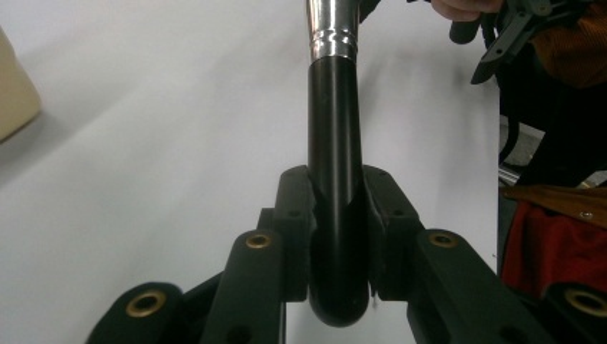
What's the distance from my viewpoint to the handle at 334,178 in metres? 0.082m
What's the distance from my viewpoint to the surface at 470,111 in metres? 0.320m
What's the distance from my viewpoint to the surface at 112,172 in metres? 0.194m
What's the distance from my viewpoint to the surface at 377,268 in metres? 0.073m
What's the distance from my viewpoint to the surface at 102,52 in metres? 0.263m
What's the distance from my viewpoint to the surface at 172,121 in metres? 0.231m
